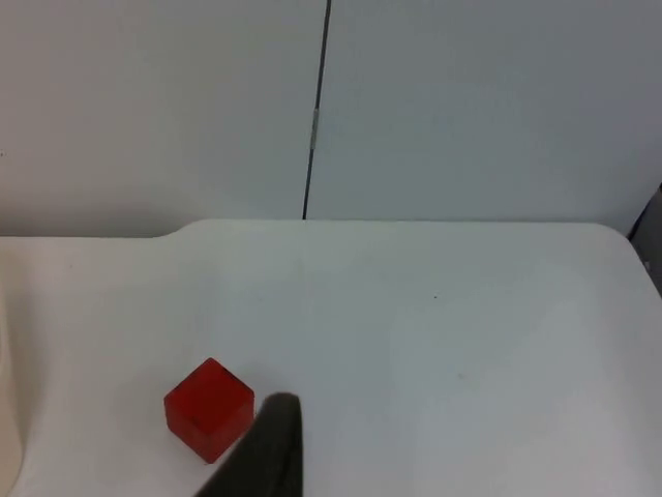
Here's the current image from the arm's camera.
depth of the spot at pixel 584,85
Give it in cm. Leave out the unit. 59.3
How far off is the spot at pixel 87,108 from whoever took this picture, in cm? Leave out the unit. 55.9
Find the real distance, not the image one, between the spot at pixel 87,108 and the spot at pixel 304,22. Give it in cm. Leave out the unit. 20.6
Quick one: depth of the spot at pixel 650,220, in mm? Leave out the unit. 746
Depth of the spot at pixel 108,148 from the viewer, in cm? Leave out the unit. 59.4
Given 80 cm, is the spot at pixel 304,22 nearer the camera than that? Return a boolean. true
